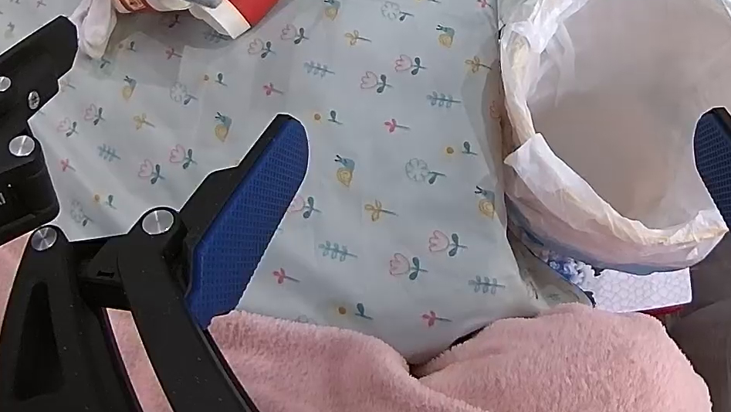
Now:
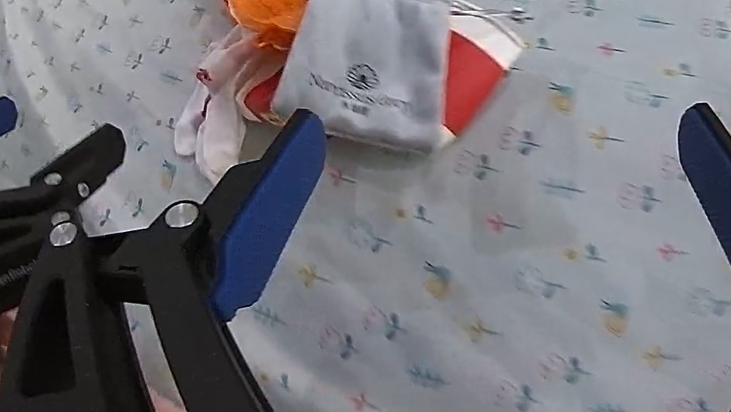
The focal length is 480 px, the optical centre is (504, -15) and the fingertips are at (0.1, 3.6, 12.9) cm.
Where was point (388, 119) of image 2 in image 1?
out of view
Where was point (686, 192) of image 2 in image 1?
[413, 83]
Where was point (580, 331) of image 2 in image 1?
[318, 178]
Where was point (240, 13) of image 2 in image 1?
out of view
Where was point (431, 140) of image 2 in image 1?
[217, 0]
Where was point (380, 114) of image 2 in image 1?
out of view
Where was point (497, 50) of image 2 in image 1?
out of view
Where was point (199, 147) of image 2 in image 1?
[82, 31]
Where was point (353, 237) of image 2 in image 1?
[174, 94]
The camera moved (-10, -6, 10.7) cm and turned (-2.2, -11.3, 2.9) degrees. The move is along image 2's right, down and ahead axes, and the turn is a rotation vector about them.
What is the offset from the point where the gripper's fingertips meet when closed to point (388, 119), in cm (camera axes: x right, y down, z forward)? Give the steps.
Match in image 1: out of view, so can't triangulate
Estimated depth ≈ 20.0 cm
Right of the camera ≈ -5.1 cm
Down from the camera ≈ 5.8 cm
From the fingertips = (right, down, depth) - fingertips = (-5.1, 5.8, 20.0) - (0.1, 3.6, 12.9) = (-5.2, 2.2, 7.1) cm
Would closing now pinch that exact spot? no
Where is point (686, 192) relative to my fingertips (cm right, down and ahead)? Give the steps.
Match in image 1: (413, 83)
Lens distortion: too large to triangulate
Estimated depth ≈ 24.7 cm
Right of the camera ≈ 10.6 cm
Down from the camera ≈ 12.0 cm
From the fingertips = (right, down, depth) - fingertips = (10.6, 12.0, 24.7) - (0.1, 3.6, 12.9) = (10.5, 8.4, 11.8) cm
Would closing now pinch that exact spot? no
